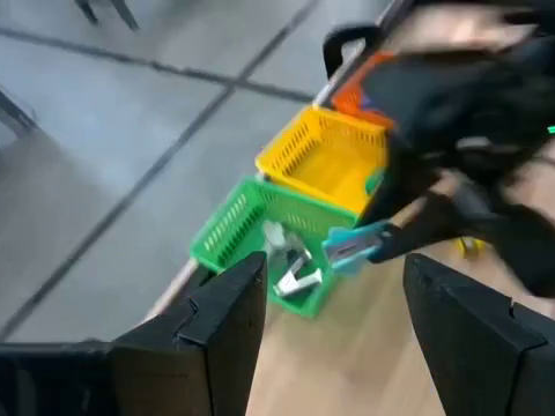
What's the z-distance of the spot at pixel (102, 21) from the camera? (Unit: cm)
It's 334.6 centimetres away.

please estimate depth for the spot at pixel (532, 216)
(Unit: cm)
17.5 centimetres, roughly.

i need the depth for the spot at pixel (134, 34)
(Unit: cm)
About 301.8 centimetres.

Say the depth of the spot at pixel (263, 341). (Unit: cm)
The depth is 38.0 centimetres.

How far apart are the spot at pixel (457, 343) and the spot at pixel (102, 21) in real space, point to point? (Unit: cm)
Somewhere around 397.9 centimetres.

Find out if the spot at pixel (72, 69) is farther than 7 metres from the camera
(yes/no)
No

